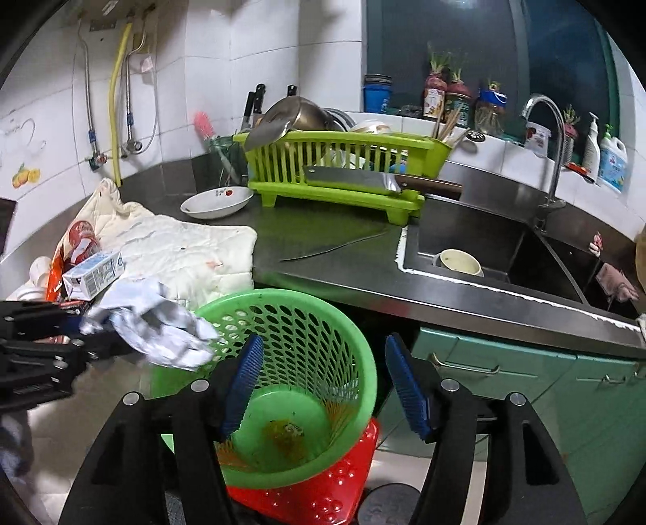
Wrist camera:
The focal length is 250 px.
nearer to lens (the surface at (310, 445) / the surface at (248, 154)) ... the surface at (310, 445)
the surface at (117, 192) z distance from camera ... 47.3 cm
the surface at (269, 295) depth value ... 35.8 cm
